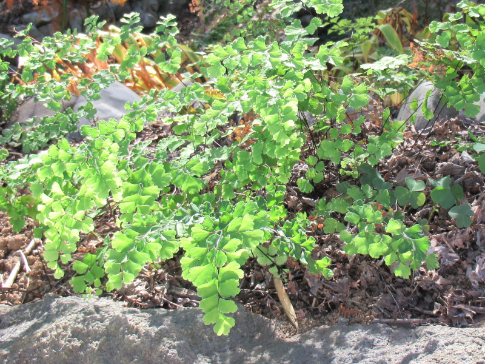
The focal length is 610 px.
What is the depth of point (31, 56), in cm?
122.0
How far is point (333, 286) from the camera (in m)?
1.152
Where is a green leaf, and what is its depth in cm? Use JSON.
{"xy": [391, 37], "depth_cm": 172.5}
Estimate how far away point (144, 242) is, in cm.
96.0
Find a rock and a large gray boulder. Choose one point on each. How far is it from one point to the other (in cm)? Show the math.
Rock: pixel (107, 105), depth ~ 173.6 cm
Large gray boulder: pixel (38, 110), depth ~ 180.5 cm
Gap across the image ~ 21.9 cm
Depth gap = 180.5 - 173.6 = 6.9 cm
Straight-line distance = sqrt(gap across the image**2 + depth gap**2) = sqrt(21.9**2 + 6.9**2) = 23.0 cm
